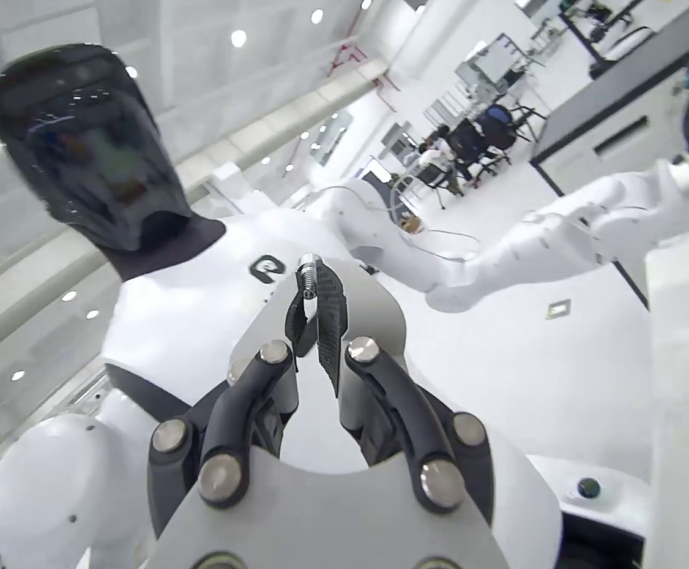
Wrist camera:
Does the camera see the surface at (142,235) at a greater distance than the surface at (5,338)? Write 1 for yes and 0 for no.
Answer: 0
How far from the surface at (185,158) is the surface at (81,128), in meters? Answer in a sentence.
Answer: Measured point to point, the surface at (81,128) and the surface at (185,158) are 5.45 metres apart.
Let me know the depth of the surface at (330,83). Measure in meters. Answer in a sentence.
Answer: The scene depth at the surface at (330,83) is 6.06 metres.
What's the range from the camera to the surface at (185,158), in meters? Answer in a sentence.
Answer: From the look of it, the surface at (185,158) is 4.73 metres from the camera.
